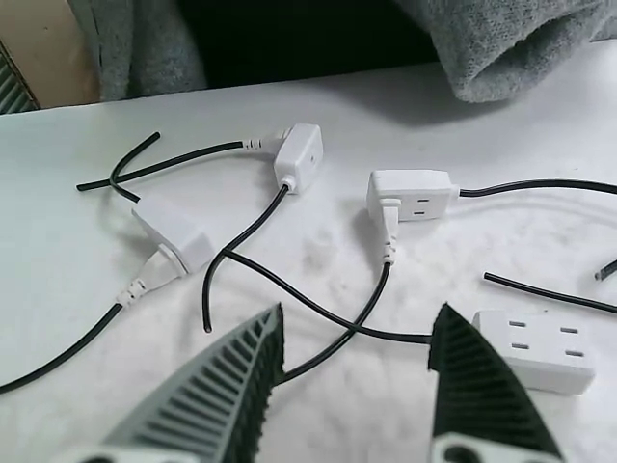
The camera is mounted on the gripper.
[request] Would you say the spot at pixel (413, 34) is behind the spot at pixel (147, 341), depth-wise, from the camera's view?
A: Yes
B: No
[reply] A
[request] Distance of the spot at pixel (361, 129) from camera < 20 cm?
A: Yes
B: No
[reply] B
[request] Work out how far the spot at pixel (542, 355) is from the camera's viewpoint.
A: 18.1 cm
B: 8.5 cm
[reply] A
